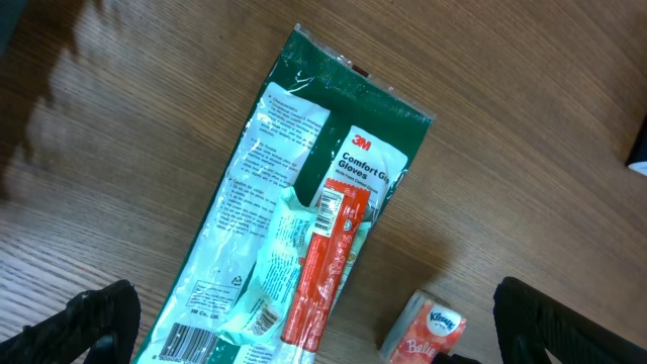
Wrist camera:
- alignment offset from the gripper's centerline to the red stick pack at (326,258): right: 0.002 metres, down: 0.076 metres
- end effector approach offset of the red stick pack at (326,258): 0.113 metres
